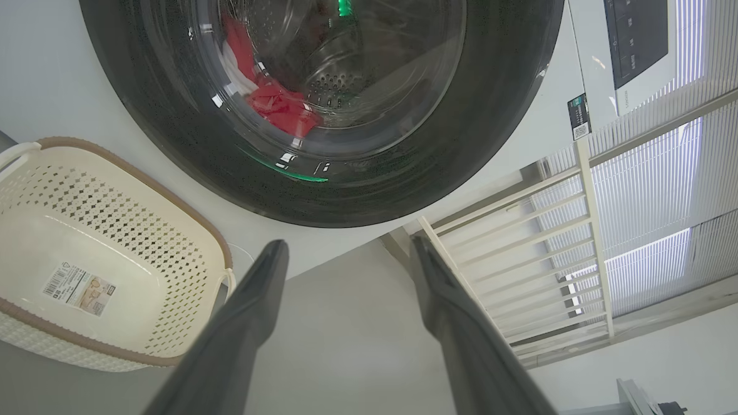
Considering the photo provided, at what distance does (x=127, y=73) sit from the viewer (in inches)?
12.70

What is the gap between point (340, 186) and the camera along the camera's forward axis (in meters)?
0.43

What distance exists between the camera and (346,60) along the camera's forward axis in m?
0.43

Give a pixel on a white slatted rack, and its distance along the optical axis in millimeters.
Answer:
(521,245), 1954 millimeters

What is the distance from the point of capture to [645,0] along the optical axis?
1.133 feet

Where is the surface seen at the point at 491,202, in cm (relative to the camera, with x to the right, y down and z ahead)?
(72.1, -2.6, 181.7)

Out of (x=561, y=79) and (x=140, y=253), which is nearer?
(x=561, y=79)

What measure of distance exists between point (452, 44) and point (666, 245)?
8.999ft

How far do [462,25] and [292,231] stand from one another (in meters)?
0.38

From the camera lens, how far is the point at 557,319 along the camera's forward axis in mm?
2517

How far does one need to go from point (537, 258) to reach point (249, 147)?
204.3cm

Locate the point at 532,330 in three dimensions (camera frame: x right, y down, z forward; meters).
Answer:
(1.401, 1.055, 2.603)

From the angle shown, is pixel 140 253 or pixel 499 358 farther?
pixel 140 253

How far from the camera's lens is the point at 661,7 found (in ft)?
1.16

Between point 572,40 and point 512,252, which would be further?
point 512,252

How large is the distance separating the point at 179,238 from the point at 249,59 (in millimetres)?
309

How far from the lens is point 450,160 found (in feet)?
1.34

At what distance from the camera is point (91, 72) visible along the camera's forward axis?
1.141 ft
